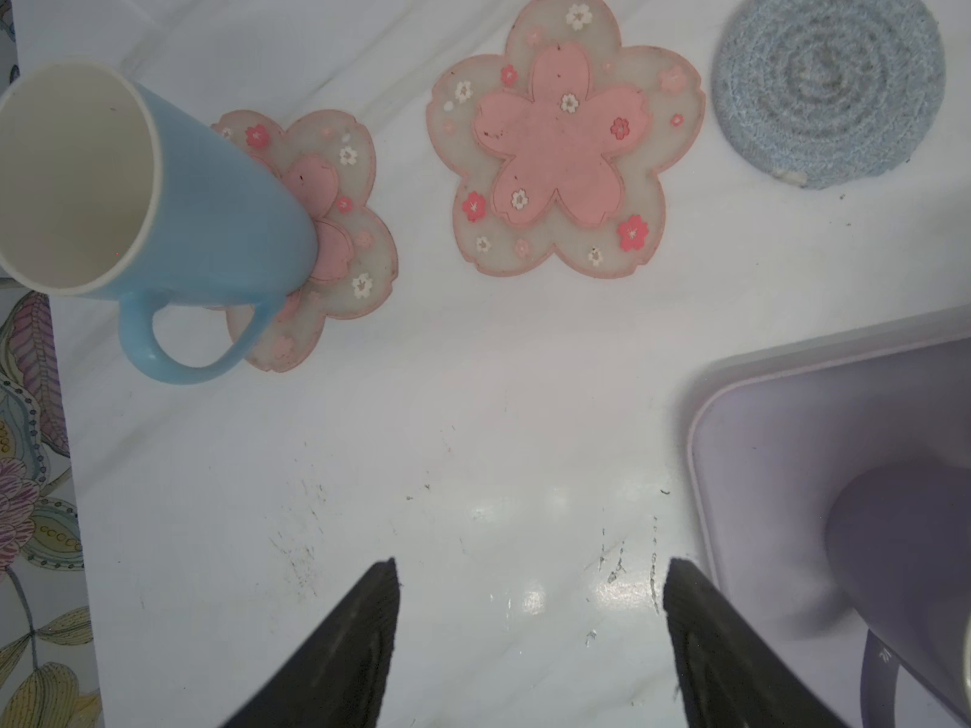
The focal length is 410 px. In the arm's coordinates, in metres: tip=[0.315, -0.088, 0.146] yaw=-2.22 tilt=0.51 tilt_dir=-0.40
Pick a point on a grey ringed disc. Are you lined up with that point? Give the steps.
Grey ringed disc: at (830, 88)
Where the gripper would land: (566, 456)
Error right in the image ≈ 0.135 m
Error up in the image ≈ 0.180 m
Image right, in the arm's axes = (cos(yaw), sin(yaw)) = (cos(-2.22), sin(-2.22)) = (-0.605, -0.797)
Image up, in the arm's axes = (-sin(yaw), cos(yaw)) = (0.797, -0.605)
Move = error right · image right + error up · image up = 0.135 · (-0.605, -0.797) + 0.180 · (0.797, -0.605) = (0.062, -0.216) m
Target = tip + move = (0.315, -0.088) + (0.062, -0.216) = (0.377, -0.304) m
Length of the move = √(0.062² + (-0.216)²) = 0.225 m
Lined up (within 0.02 m)? 0.225 ≥ 0.02, so no
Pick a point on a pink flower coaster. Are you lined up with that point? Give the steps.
Pink flower coaster: at (359, 264)
Where the gripper would land: (566, 456)
Error right in the image ≈ -0.125 m
Error up in the image ≈ 0.106 m
Image right, in the arm's axes = (cos(yaw), sin(yaw)) = (cos(-2.22), sin(-2.22)) = (-0.605, -0.797)
Image up, in the arm's axes = (-sin(yaw), cos(yaw)) = (0.797, -0.605)
Move = error right · image right + error up · image up = -0.125 · (-0.605, -0.797) + 0.106 · (0.797, -0.605) = (0.160, 0.035) m
Target = tip + move = (0.315, -0.088) + (0.160, 0.035) = (0.475, -0.053) m
Length of the move = √(0.160² + 0.035²) = 0.164 m
Lined up (within 0.02 m)? 0.164 ≥ 0.02, so no
